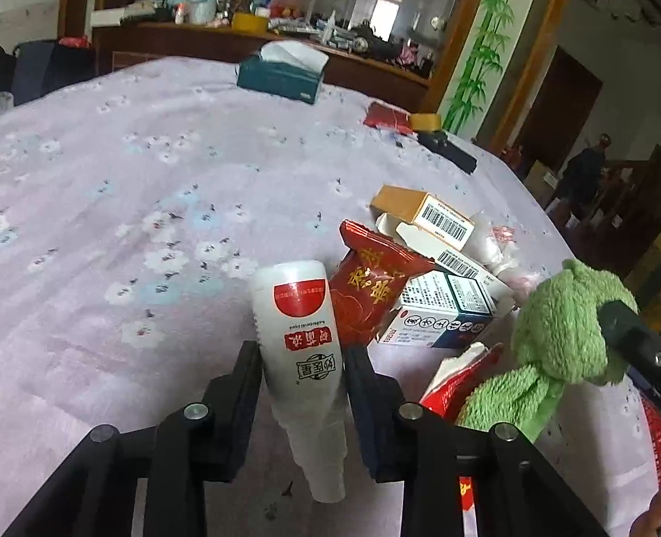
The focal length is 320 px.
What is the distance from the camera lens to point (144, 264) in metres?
0.173

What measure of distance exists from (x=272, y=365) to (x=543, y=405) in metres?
0.136

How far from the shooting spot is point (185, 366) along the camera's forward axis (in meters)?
0.139

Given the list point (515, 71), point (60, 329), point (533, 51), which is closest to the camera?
point (60, 329)

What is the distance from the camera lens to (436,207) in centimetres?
20.5

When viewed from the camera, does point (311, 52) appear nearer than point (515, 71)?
Yes

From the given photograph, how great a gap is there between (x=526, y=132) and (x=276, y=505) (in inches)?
193.51

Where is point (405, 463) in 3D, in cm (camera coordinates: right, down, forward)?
(1.9, 4.7, 6.6)

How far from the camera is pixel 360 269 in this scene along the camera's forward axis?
0.495 feet

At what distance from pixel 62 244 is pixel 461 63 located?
112.7 centimetres

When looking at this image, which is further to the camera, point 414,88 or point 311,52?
point 414,88

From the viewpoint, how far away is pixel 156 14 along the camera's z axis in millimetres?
683

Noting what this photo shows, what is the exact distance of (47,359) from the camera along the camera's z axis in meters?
0.108

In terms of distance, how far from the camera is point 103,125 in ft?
0.921

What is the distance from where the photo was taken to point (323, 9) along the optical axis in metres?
0.790

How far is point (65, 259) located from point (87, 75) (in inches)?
47.17

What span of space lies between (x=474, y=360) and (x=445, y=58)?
904 mm

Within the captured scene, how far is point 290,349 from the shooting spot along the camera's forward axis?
0.107 m

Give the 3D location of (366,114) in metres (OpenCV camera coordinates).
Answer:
(0.072, -0.283, 0.542)

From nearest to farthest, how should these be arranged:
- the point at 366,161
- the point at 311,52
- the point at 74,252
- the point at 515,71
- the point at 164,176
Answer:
the point at 74,252 < the point at 164,176 < the point at 366,161 < the point at 311,52 < the point at 515,71

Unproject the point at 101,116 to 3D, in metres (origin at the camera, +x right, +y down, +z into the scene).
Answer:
(-0.286, -0.195, 0.296)

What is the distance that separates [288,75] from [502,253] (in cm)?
44.7
